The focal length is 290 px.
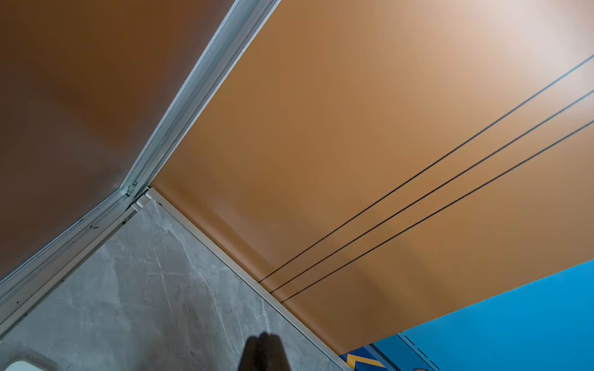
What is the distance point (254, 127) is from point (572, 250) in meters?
0.536

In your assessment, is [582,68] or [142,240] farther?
[142,240]

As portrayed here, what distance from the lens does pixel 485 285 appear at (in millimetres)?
558

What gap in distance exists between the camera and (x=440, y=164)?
1.534 feet

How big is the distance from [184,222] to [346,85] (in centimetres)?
39.1

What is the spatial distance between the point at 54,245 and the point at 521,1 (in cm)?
68.3

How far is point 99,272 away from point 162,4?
0.363 meters

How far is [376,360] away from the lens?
708 millimetres

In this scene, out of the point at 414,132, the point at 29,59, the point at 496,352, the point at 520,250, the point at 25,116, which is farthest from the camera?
the point at 496,352

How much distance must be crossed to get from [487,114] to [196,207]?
1.701ft

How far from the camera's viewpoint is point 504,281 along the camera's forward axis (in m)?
0.548

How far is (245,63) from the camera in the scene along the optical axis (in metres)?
0.439

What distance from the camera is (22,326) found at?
30.5 centimetres

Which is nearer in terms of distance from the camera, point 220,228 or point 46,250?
point 46,250

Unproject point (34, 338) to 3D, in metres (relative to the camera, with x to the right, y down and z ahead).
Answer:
(-0.315, 0.172, 0.307)

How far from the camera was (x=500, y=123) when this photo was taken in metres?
0.429

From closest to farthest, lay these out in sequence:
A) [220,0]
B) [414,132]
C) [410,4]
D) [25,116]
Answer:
[25,116] < [220,0] < [410,4] < [414,132]

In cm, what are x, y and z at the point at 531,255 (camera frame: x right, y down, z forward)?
(37.9, 10.8, 51.6)

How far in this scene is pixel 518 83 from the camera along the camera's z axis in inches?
15.92

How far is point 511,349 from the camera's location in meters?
0.622

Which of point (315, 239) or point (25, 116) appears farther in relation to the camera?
point (315, 239)

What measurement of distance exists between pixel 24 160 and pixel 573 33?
23.08 inches

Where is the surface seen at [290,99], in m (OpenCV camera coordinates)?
(-0.014, -0.127, 0.455)
